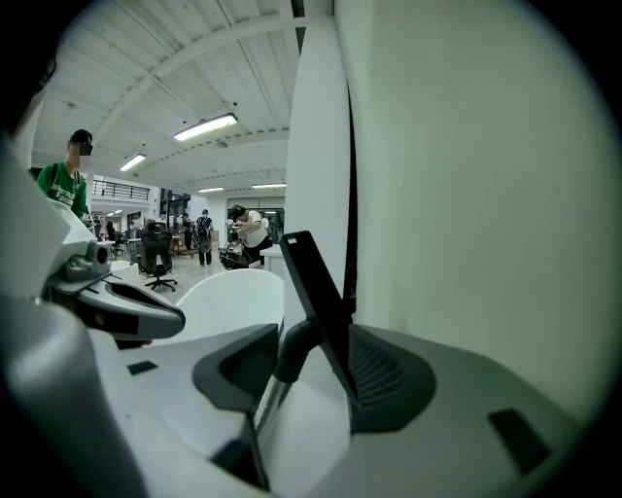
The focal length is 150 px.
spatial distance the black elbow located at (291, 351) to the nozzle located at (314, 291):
8.4cm
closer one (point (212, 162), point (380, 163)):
Point (380, 163)
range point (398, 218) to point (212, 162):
485.6cm
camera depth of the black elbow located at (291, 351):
16.3cm
